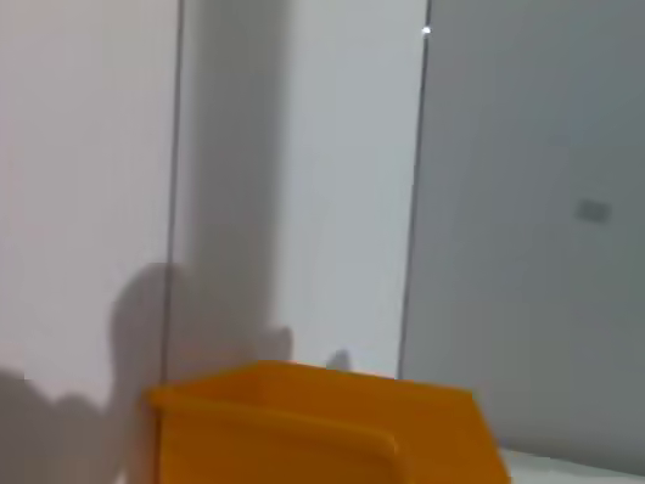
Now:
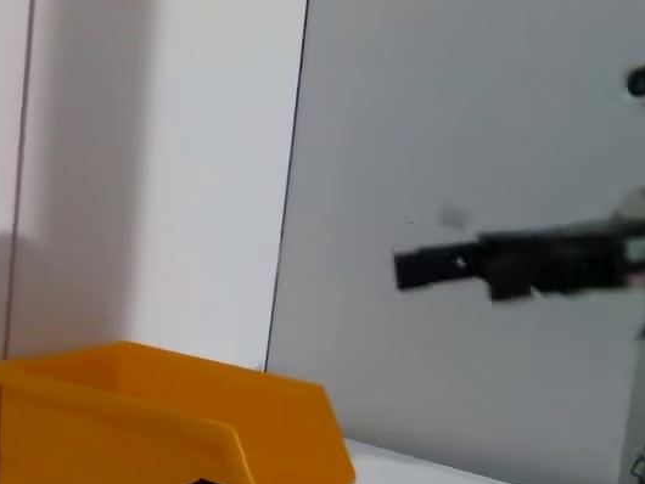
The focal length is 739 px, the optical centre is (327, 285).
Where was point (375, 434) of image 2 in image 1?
[522, 440]
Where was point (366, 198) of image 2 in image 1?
[491, 199]
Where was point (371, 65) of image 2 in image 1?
[485, 64]
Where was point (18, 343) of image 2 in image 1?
[176, 367]
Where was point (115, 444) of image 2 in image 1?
[274, 458]
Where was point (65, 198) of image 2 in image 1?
[206, 227]
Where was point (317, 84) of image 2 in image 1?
[430, 91]
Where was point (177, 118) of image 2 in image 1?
[300, 140]
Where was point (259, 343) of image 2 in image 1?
[390, 350]
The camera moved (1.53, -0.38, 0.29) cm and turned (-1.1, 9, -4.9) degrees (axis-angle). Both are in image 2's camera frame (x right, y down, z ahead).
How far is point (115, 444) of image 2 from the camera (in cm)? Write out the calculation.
Same point in image 1: (274, 458)
Lens distortion: small
Without the rotation = (274, 458) rotated by (1.1, -9, 4.9) degrees = (141, 437)
Disparity in x = 141 − 115 = 26 px
Pixels from centre = 141 − 327 = -186 px
Depth = (focal length × move right − pixels from centre × move ahead) ÷ disparity = (739 × 1.53 − (-186) × 0.29) ÷ 26 = (1130.67 − (-53.94)) ÷ 26 = 1184.61 ÷ 26 = 45.6 cm
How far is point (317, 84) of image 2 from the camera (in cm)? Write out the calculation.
Same point in image 1: (430, 91)
Lens distortion: small
Without the rotation = (430, 91) rotated by (1.1, -9, 4.9) degrees = (330, 83)
Disparity in x = 330 − 317 = 13 px
Pixels from centre = 330 − 327 = 3 px
Depth = (focal length × move right − pixels from centre × move ahead) ÷ disparity = (739 × 1.53 − 3 × 0.29) ÷ 13 = (1130.67 − 0.87) ÷ 13 = 1129.8 ÷ 13 = 86.9 cm
